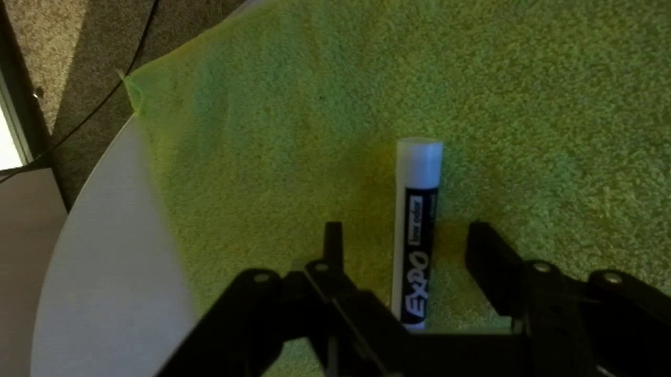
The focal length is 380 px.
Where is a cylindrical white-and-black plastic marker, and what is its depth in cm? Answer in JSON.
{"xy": [418, 150], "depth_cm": 16.6}
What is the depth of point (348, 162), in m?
0.192
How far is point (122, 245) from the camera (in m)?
0.300
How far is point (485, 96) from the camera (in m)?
0.156
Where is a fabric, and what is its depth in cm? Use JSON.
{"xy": [278, 105], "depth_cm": 20.0}
